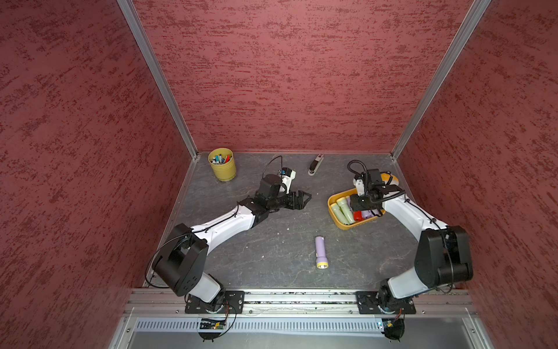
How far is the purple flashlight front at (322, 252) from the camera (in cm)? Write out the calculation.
Opposite edges: (322, 236), (322, 268)
Real span ≈ 12.4 cm
Span in pixels = 268 − 236 = 32 px
Focal length ≈ 210 px
Distance = focal length × real span ÷ span in pixels = 210 × 12.4 ÷ 32 = 81.4 cm
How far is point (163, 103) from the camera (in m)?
0.97
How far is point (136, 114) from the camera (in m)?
0.79
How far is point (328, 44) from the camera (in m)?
0.81
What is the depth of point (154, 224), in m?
0.90
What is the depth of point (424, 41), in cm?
81.3
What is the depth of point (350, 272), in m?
0.83
